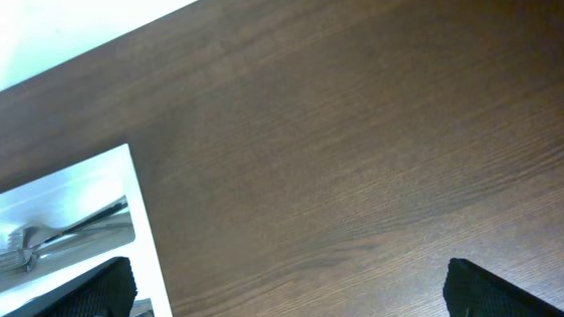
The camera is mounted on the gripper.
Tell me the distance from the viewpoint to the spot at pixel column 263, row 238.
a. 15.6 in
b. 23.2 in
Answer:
a. 15.6 in
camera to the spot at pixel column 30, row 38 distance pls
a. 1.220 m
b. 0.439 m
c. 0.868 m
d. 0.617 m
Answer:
b. 0.439 m
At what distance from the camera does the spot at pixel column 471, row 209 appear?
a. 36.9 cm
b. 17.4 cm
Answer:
a. 36.9 cm
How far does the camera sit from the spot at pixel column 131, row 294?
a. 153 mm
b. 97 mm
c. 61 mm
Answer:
b. 97 mm
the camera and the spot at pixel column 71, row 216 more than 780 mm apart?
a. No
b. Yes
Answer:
a. No
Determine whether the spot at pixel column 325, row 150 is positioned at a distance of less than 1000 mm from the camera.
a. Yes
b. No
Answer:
a. Yes
